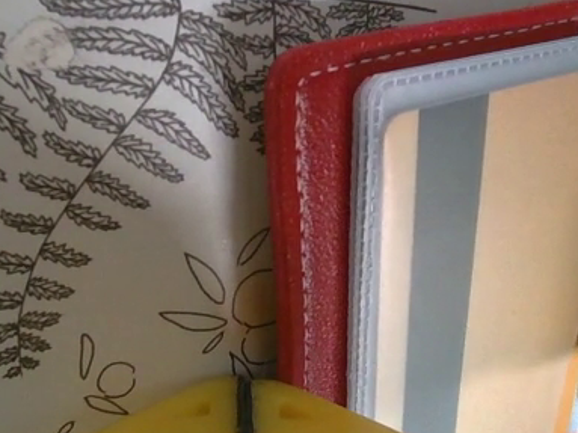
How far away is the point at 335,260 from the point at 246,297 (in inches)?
0.63

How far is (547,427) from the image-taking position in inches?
5.14

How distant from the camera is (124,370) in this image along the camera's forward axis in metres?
0.08

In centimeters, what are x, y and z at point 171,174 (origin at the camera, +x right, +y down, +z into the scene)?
(-1.6, -0.6, 7.7)

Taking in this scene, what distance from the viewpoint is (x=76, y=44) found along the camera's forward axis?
6.5 cm

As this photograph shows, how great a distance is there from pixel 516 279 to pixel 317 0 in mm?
58

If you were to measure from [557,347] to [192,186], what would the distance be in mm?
82

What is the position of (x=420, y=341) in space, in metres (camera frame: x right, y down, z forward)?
(0.020, 0.019, 0.094)

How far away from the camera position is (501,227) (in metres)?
0.10

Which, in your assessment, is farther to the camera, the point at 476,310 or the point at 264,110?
the point at 476,310

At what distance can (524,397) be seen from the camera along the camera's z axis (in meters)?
0.12

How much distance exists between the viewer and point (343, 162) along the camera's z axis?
0.254 ft

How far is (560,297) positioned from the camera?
11.3 centimetres

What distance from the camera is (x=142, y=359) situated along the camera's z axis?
0.276ft

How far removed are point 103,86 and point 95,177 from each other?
0.037ft

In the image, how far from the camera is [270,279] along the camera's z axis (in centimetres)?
9.1

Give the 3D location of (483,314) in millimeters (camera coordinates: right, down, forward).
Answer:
(32, 16, 101)

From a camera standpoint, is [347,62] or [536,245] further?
[536,245]

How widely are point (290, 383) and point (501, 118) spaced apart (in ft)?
0.16

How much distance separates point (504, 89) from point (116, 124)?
0.05 m

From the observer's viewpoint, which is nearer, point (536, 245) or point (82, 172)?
point (82, 172)
